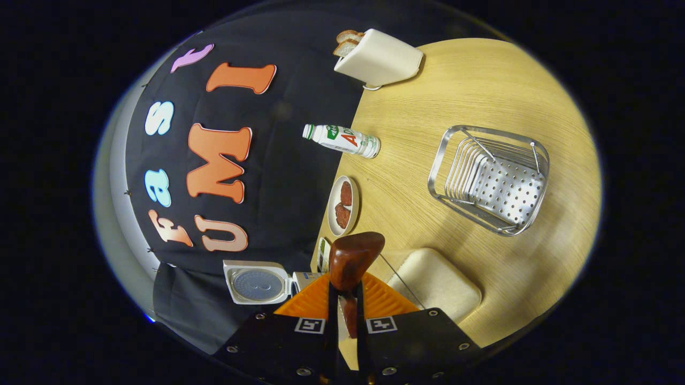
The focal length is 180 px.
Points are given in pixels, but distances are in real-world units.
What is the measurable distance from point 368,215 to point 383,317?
0.37 metres

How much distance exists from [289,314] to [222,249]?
0.97 m

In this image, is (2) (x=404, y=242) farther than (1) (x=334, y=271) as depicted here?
Yes

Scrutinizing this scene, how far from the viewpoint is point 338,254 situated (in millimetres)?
88

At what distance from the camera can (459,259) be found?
0.18m

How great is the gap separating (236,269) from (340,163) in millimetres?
577

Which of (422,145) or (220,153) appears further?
(220,153)

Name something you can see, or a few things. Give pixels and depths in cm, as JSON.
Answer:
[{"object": "holder", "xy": [489, 179], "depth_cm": 15.2}, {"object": "spoon", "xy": [350, 262], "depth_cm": 9.0}]

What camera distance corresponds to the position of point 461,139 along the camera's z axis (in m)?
0.19

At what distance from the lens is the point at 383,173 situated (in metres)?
0.38

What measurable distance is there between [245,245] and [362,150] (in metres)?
0.82

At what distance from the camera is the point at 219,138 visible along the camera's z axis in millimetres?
518

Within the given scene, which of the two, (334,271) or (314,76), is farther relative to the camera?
(314,76)

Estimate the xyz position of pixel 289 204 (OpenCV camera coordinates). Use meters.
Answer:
(-0.253, 0.043, 0.770)

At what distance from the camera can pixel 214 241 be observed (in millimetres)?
708

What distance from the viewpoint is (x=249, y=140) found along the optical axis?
1.874ft

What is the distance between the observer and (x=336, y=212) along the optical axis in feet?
1.95

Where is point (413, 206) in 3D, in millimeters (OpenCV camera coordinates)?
(124, 20, 283)
